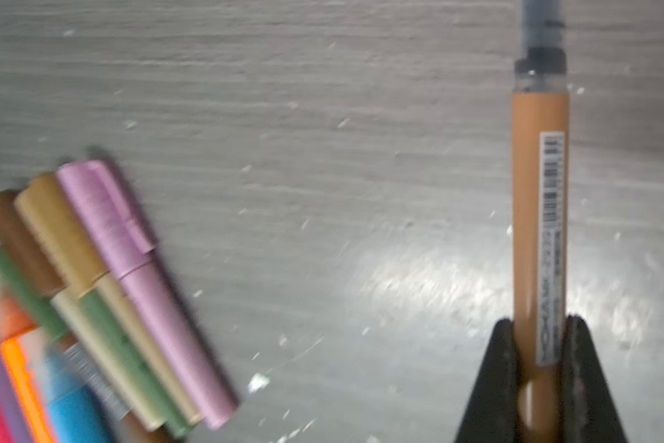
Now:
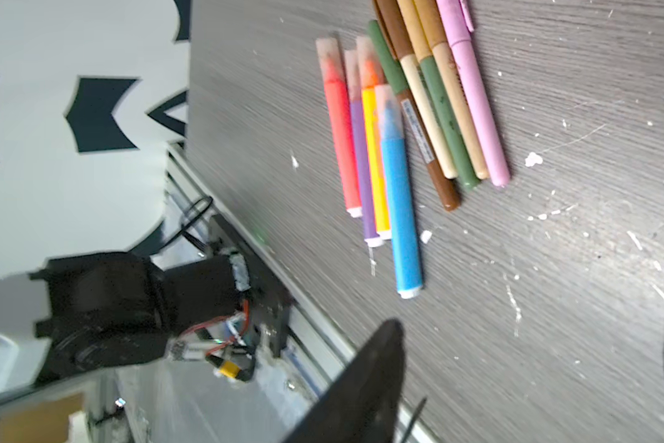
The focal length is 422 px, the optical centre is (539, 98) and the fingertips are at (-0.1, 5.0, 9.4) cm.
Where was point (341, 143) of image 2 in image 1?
out of view
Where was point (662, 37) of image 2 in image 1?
[361, 246]
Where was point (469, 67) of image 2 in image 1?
[152, 297]
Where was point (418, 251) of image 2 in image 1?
out of view
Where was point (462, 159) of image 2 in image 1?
[167, 405]
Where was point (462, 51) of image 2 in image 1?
[139, 280]
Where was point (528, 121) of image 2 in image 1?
[243, 343]
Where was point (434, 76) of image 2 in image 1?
[104, 315]
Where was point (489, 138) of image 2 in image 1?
[196, 374]
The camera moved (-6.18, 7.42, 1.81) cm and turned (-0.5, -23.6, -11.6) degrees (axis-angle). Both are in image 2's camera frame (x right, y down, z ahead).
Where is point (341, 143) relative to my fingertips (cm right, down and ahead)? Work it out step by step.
Match in image 1: out of view, so can't triangulate
Depth ≈ 31.7 cm
Right of the camera ≈ -14.9 cm
Down from the camera ≈ 3.1 cm
Offset = (right, down, depth) - fingertips = (-14.9, 3.1, 31.7) - (-0.1, 5.0, 9.4) = (-14.8, -1.9, 22.3) cm
Between the fingers? no
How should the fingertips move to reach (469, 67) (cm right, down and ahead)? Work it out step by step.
Match in image 1: (152, 297)
Lens distortion: small, but non-square pixels can throw off triangulation
Depth ≈ 24.2 cm
Right of the camera = (x - centre x) * depth / focal length = (469 - 539) * 24.2 / 422 = -4.0 cm
Down from the camera = (y - centre y) * depth / focal length = (67 - 98) * 24.2 / 422 = -1.8 cm
Offset = (right, down, depth) - fingertips = (-4.0, -1.8, 24.2) - (-0.1, 5.0, 9.4) = (-3.9, -6.8, 14.8) cm
Between the fingers? no
